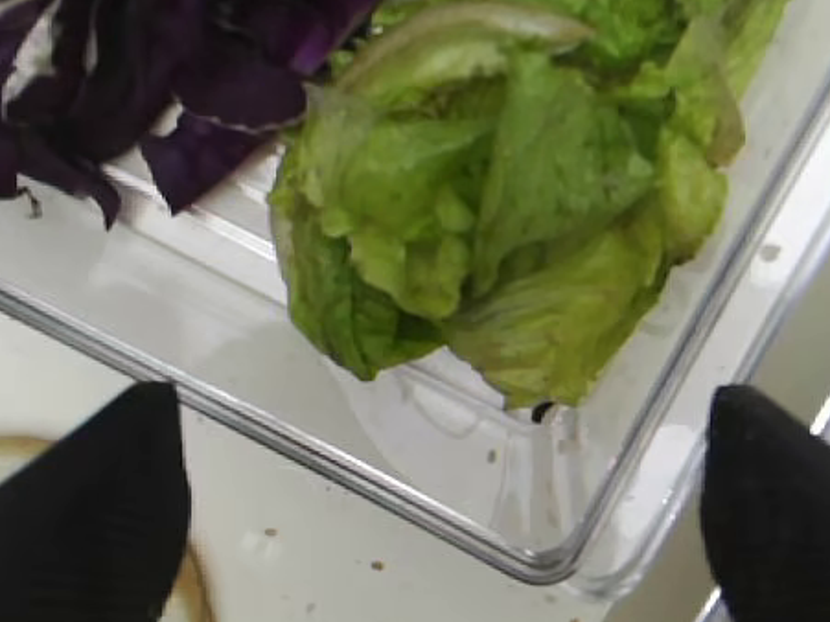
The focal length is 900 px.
The lettuce near x=518, y=199 - right of the hand or not? Answer yes or no.
=> yes
How much up-down offset separates the lettuce near x=518, y=199 from the TCP's approach line in the tool frame? In centimetres, please.
=> up by 1.7 centimeters
what is distance of the lettuce near x=518, y=199 to the camera
In centimetres, please.
=> 15.9 centimeters
